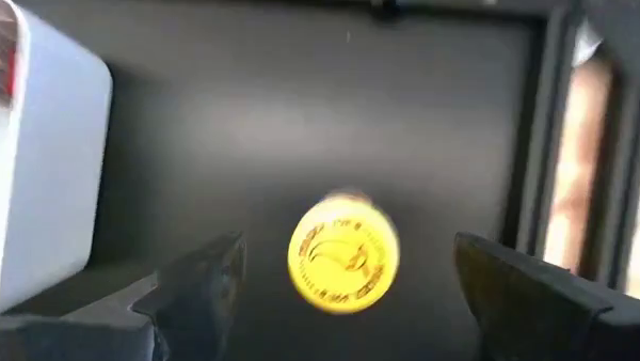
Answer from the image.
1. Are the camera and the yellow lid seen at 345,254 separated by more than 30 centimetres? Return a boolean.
False
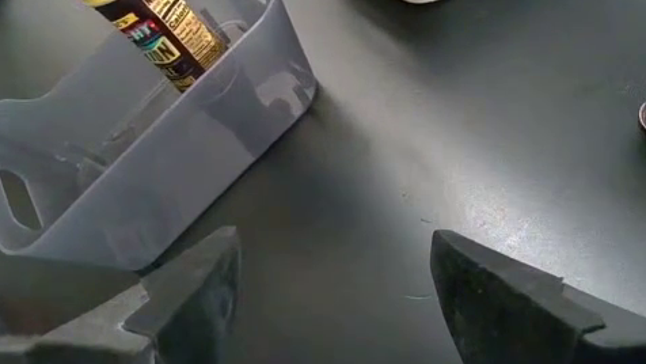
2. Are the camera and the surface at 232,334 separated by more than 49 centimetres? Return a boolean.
False
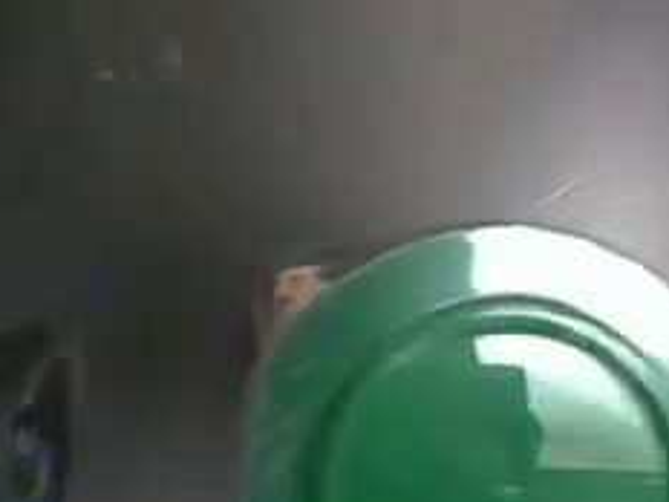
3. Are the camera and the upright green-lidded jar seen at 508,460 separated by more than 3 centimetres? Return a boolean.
True
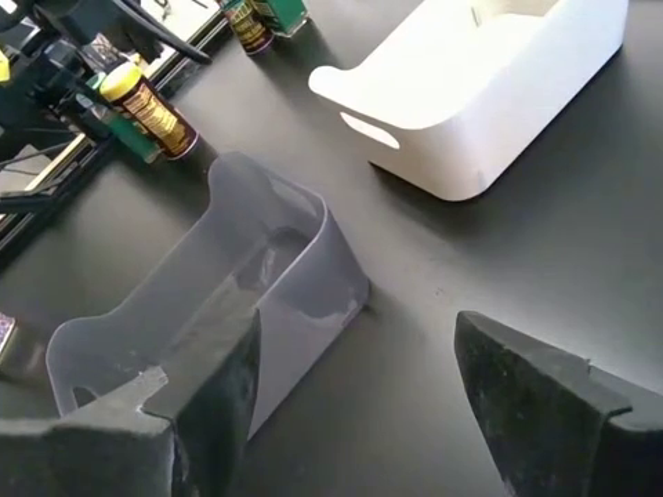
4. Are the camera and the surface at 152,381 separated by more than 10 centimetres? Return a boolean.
False
